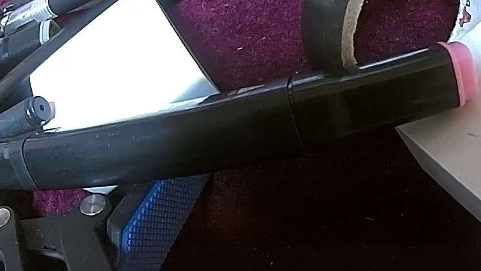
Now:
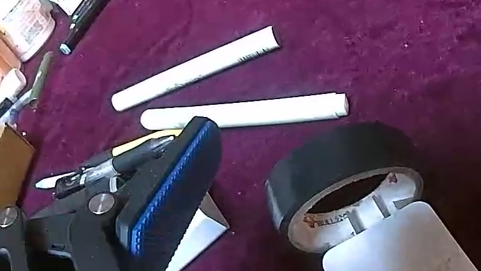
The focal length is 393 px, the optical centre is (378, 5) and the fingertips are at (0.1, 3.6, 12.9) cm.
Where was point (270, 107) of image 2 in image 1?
out of view
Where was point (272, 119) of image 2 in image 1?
out of view
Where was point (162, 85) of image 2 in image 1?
out of view
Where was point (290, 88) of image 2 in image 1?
out of view
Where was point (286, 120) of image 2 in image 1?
out of view
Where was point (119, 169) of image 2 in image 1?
[56, 7]
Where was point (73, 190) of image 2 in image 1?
out of view
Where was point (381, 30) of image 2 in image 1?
out of view
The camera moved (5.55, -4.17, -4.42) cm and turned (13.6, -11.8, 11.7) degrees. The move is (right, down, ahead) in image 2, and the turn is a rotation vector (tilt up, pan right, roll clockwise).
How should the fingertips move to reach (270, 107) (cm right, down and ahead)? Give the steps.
Same point in image 1: out of view, so can't triangulate
Depth by eye ≈ 19.6 cm
Right of the camera ≈ -5.7 cm
Down from the camera ≈ 5.3 cm
Offset = (right, down, depth) - fingertips = (-5.7, 5.3, 19.6) - (0.1, 3.6, 12.9) = (-5.8, 1.7, 6.7) cm
Between the fingers? no
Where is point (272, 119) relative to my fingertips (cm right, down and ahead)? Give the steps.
Same point in image 1: out of view, so can't triangulate
Depth by eye ≈ 19.5 cm
Right of the camera ≈ -5.6 cm
Down from the camera ≈ 6.0 cm
Offset = (right, down, depth) - fingertips = (-5.6, 6.0, 19.5) - (0.1, 3.6, 12.9) = (-5.7, 2.4, 6.6) cm
Between the fingers? no
